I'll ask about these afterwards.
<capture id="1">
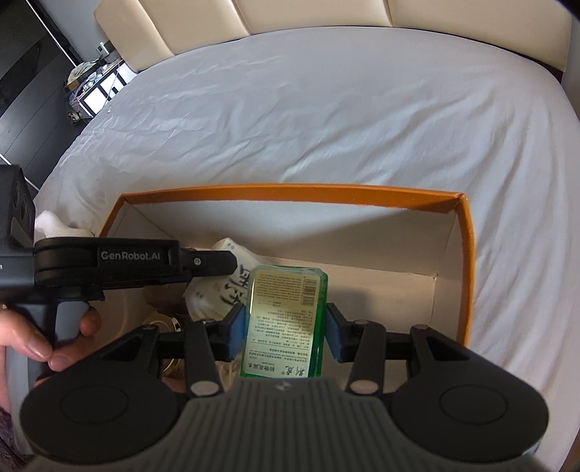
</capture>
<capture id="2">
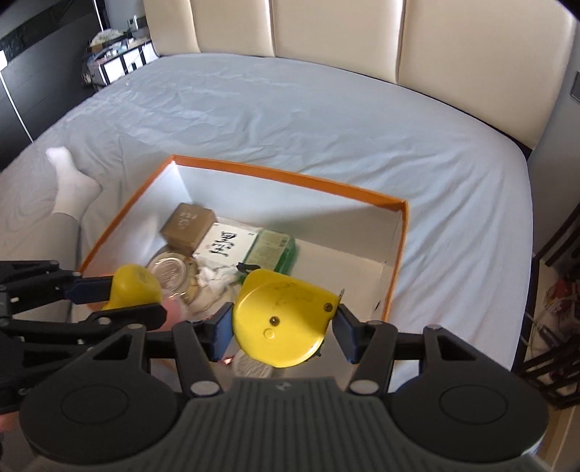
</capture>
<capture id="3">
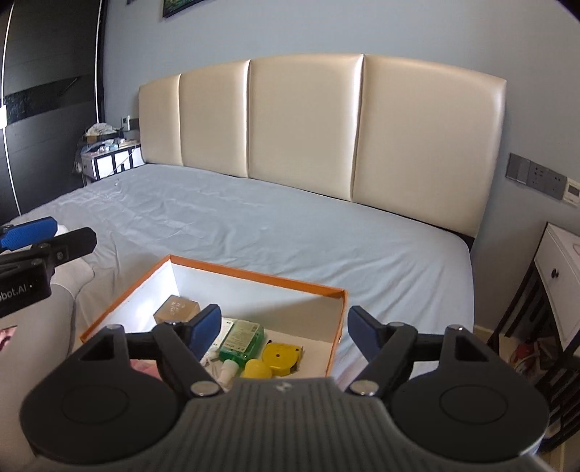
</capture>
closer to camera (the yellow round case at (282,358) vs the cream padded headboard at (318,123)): The yellow round case.
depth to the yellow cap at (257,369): 0.339 m.
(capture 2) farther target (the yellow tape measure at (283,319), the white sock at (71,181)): The white sock.
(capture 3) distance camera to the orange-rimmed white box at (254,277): 0.390 m.
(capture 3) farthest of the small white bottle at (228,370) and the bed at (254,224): The bed.
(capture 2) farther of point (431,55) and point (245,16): Point (245,16).
